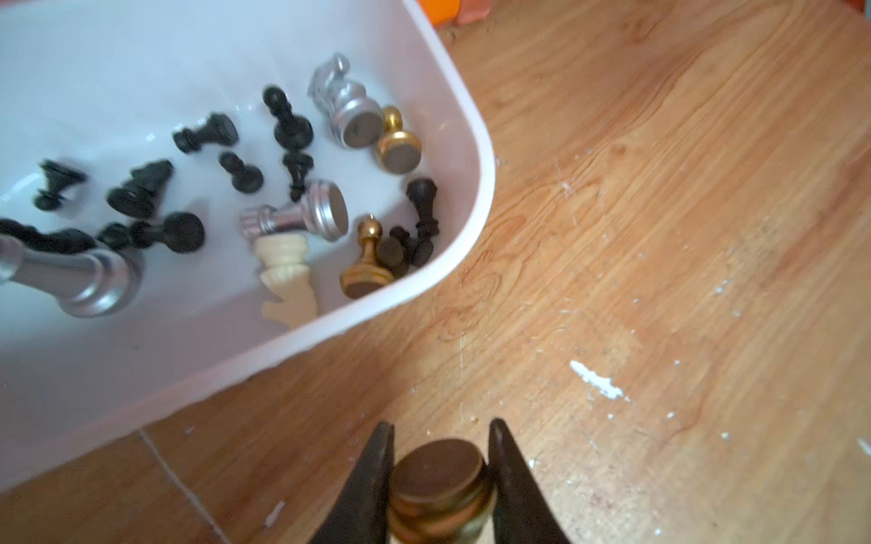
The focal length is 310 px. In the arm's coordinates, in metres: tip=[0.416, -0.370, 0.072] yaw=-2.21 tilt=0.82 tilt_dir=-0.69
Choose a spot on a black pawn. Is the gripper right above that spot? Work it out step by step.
Black pawn: pixel (246, 174)
Where the gripper would land: (440, 435)
Gap right in the image ≈ -0.101 m
Gap up in the image ≈ 0.113 m
Image right, in the arm's axes = (cos(yaw), sin(yaw)) = (cos(-2.21), sin(-2.21)) = (-0.597, -0.803)
Image up, in the arm's axes = (-sin(yaw), cos(yaw)) = (0.803, -0.597)
Move = gap right × image right + gap up × image up = -0.101 × (-0.597, -0.803) + 0.113 × (0.803, -0.597) = (0.151, 0.014) m
New position = tip + move = (0.416, -0.370) + (0.151, 0.014) = (0.567, -0.356) m
Length of the move = √(0.151² + 0.014²) = 0.152 m
Lined up (within 0.02 m)? 0.152 ≥ 0.02, so no
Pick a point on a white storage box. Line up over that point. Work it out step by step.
White storage box: pixel (113, 70)
Where the gripper would land: (440, 435)
Gap right in the image ≈ -0.154 m
Gap up in the image ≈ 0.145 m
Image right, in the arm's axes = (cos(yaw), sin(yaw)) = (cos(-2.21), sin(-2.21)) = (-0.597, -0.803)
Image up, in the arm's axes = (-sin(yaw), cos(yaw)) = (0.803, -0.597)
Move = gap right × image right + gap up × image up = -0.154 × (-0.597, -0.803) + 0.145 × (0.803, -0.597) = (0.208, 0.037) m
New position = tip + move = (0.416, -0.370) + (0.208, 0.037) = (0.624, -0.333) m
Length of the move = √(0.208² + 0.037²) = 0.211 m
Lined up to begin with (within 0.02 m)? 0.211 ≥ 0.02, so no
